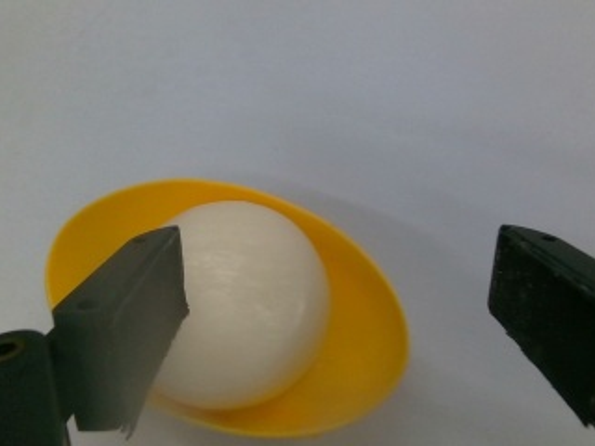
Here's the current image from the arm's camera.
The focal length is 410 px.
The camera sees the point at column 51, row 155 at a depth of 24.8 centimetres.
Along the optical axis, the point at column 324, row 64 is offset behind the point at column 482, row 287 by 7.7 centimetres.
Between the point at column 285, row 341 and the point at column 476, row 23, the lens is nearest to the point at column 285, row 341.
